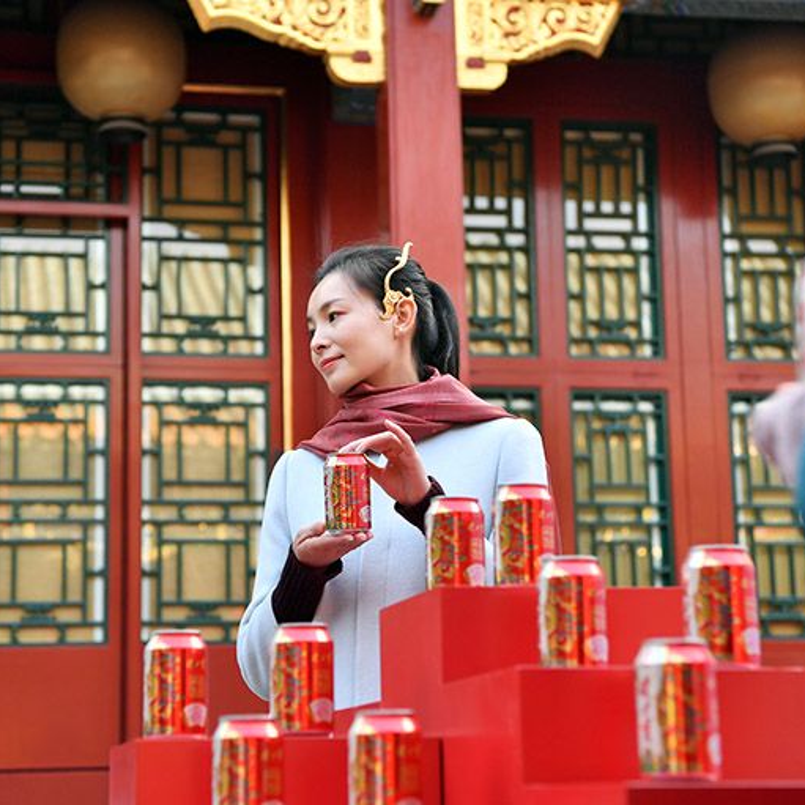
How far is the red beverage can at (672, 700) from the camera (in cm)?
182.1
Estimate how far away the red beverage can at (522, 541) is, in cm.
240.8
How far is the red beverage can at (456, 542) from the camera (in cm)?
242.4
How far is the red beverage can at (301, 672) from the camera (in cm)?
245.7
